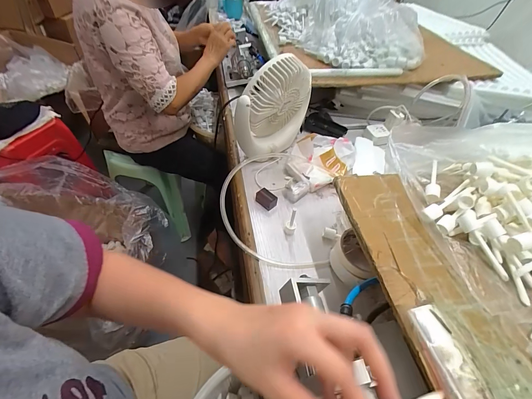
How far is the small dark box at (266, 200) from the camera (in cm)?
55.1
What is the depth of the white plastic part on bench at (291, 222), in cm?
48.9
